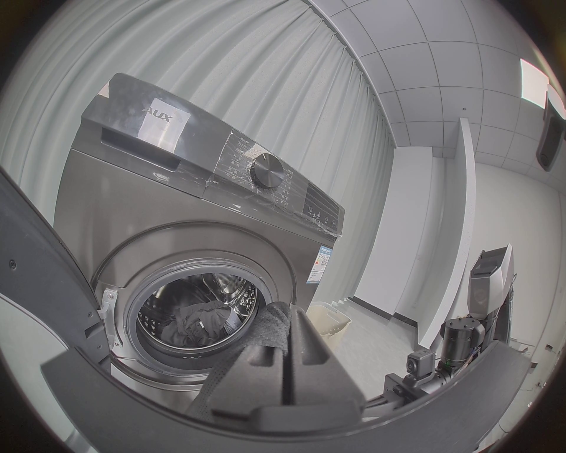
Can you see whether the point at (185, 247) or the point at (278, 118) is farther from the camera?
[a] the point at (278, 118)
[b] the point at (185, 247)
a
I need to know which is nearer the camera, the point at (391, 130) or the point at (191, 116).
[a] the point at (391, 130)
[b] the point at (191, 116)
b
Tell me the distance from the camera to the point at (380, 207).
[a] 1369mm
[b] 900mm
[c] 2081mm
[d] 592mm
c
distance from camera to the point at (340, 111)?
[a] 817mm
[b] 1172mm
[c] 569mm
b
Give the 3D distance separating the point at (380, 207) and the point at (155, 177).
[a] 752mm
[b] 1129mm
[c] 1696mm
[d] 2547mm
d
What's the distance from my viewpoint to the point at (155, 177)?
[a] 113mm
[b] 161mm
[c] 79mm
b
